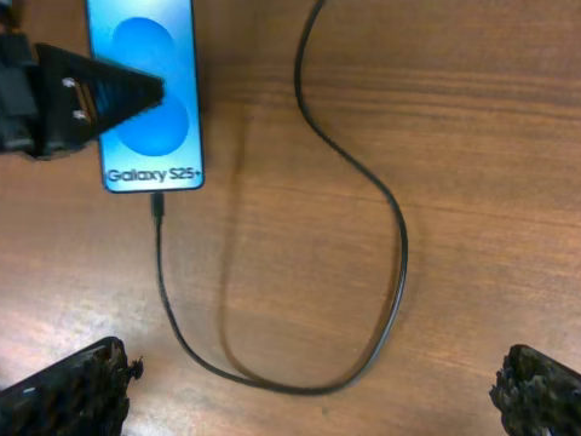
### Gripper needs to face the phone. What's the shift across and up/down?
Left: 13.2 cm / up: 7.6 cm.

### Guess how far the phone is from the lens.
28.7 cm.

